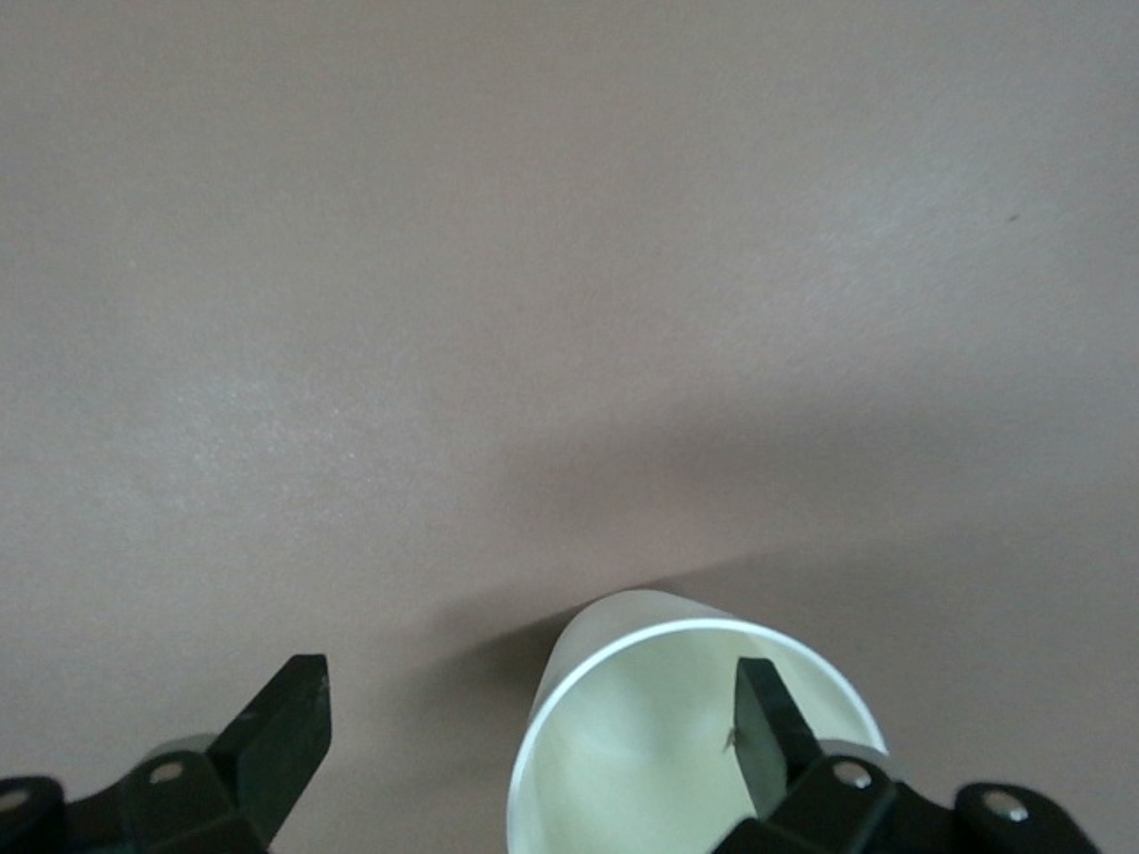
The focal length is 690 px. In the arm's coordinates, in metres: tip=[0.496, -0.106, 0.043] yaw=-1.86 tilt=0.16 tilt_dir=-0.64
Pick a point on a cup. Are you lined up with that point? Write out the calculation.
Cup: pixel (623, 714)
Going straight down, the gripper lands at: (531, 695)
Offset right in the picture ≈ 0.027 m
Offset up in the picture ≈ -0.022 m
Picture right, in the arm's axes = (cos(yaw), sin(yaw)) = (cos(-1.86), sin(-1.86)) = (-0.285, -0.958)
Picture up, in the arm's axes = (-sin(yaw), cos(yaw)) = (0.958, -0.285)
Move = offset right · picture right + offset up · picture up = 0.027 · (-0.285, -0.958) + (-0.022) · (0.958, -0.285) = (-0.029, -0.020) m
New position = tip + move = (0.496, -0.106) + (-0.029, -0.020) = (0.467, -0.126) m
Distance to move = √((-0.029)² + (-0.020)²) = 0.035 m
Lined up (within 0.02 m)? 0.035 ≥ 0.02, so no
